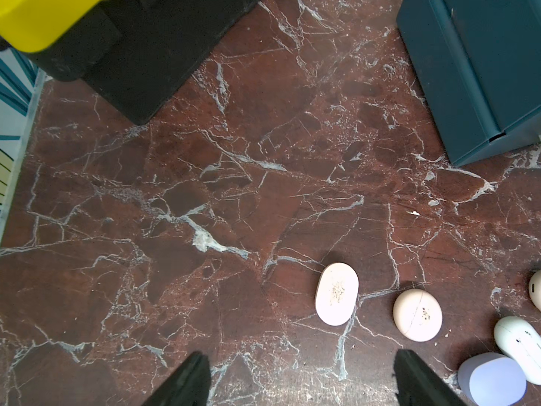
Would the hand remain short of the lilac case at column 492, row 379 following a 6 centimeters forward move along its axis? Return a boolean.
True
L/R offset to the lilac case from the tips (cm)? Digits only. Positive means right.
19.0
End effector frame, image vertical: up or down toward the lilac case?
down
